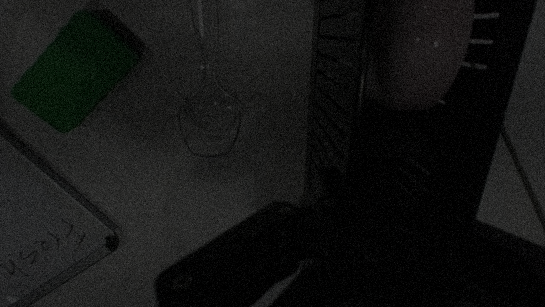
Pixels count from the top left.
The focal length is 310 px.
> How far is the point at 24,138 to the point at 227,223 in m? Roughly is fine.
0.22 m.
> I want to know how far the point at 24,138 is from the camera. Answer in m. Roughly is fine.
0.30 m.
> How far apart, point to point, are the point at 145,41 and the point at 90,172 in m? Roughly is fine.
0.15 m.
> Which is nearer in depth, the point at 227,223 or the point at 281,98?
The point at 281,98.
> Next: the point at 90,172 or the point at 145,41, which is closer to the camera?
The point at 145,41.
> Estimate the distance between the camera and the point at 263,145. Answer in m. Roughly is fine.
0.33 m.
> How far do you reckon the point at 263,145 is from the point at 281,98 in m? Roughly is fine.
0.05 m.
